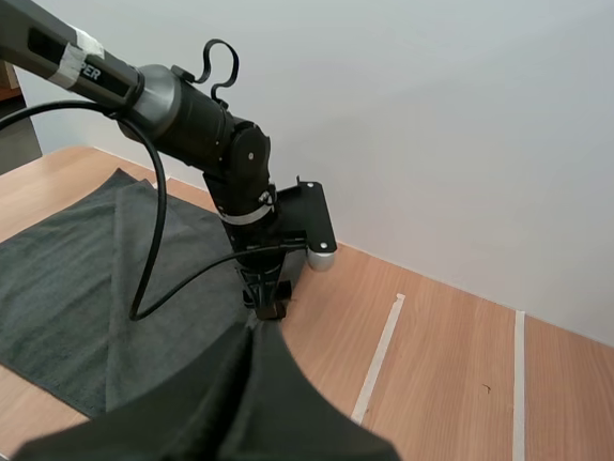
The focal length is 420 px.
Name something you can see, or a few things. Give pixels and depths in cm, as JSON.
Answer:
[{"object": "towel", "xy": [55, 277], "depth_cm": 52.3}]

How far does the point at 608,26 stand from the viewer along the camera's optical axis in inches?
15.13

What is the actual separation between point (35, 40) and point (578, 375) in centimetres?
64.2

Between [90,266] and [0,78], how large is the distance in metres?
2.335

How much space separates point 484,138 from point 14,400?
1.867ft

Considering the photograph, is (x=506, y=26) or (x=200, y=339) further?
(x=200, y=339)

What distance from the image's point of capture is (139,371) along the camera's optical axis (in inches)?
17.25

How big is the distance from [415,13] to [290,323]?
385 millimetres

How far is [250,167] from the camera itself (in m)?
0.373

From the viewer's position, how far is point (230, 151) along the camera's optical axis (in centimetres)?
35.4

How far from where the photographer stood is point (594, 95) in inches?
16.42

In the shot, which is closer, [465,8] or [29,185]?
[465,8]

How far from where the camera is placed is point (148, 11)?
0.570 metres

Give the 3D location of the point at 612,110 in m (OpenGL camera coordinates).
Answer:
(0.310, 0.122, -0.418)

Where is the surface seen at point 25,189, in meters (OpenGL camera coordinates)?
(-0.452, 0.065, -0.654)

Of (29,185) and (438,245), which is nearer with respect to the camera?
(438,245)

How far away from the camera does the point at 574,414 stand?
474 mm

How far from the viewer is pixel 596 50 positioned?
397 mm
